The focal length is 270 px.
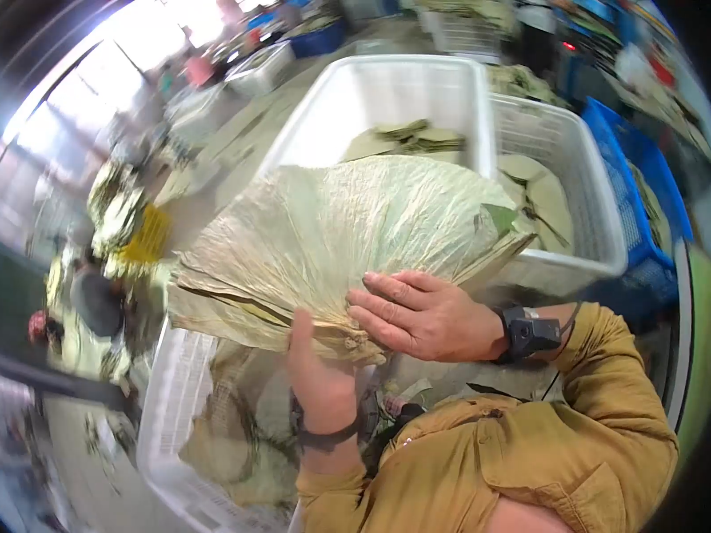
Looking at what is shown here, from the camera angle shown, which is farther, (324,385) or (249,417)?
(249,417)

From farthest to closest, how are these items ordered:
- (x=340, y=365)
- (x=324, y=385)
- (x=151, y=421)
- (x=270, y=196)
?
1. (x=151, y=421)
2. (x=270, y=196)
3. (x=340, y=365)
4. (x=324, y=385)

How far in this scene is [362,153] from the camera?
127.0cm

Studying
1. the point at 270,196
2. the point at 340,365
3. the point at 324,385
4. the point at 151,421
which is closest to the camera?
the point at 324,385

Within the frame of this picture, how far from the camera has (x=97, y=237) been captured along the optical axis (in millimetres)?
1886

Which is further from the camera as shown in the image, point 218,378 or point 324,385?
point 218,378

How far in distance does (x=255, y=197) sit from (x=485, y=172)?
52.9 cm

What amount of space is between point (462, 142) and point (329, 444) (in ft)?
4.180

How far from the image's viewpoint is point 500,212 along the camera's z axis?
0.888 ft

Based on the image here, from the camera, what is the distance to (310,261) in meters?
0.310

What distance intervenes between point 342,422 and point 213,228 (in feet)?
0.998

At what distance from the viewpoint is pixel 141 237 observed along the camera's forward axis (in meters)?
2.041

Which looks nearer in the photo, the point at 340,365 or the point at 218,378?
the point at 340,365

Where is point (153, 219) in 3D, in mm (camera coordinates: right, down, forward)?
(-1994, -462, 2129)

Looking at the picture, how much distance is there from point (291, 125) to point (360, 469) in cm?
94.5

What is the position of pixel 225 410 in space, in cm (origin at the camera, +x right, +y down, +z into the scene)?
(-40.4, 47.3, 71.6)

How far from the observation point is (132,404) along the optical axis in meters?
1.673

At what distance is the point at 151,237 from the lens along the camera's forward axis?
220.7 centimetres

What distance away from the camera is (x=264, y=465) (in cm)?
63.7

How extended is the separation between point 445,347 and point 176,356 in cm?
81.4

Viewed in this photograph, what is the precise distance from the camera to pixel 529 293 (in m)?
1.103

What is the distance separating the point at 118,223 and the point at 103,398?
6.228 feet

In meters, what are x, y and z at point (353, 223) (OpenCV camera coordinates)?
(-0.002, -0.054, 0.336)
